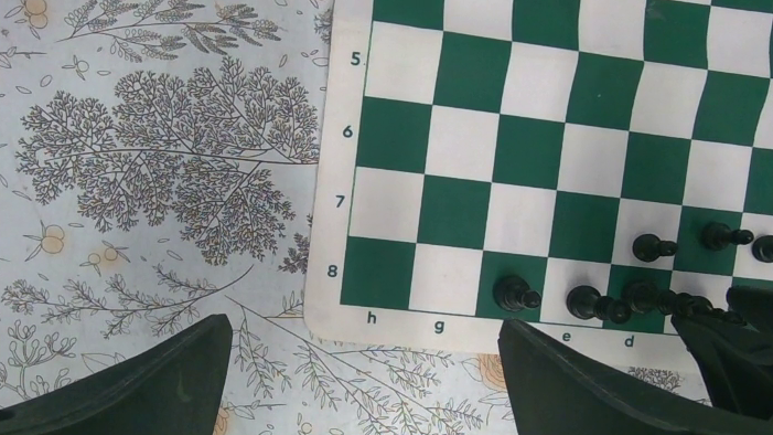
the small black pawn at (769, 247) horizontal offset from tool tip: right by 22 cm
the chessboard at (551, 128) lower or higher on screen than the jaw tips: higher
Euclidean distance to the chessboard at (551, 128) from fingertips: 18 cm
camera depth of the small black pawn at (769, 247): 26 cm
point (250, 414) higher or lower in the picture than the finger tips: lower
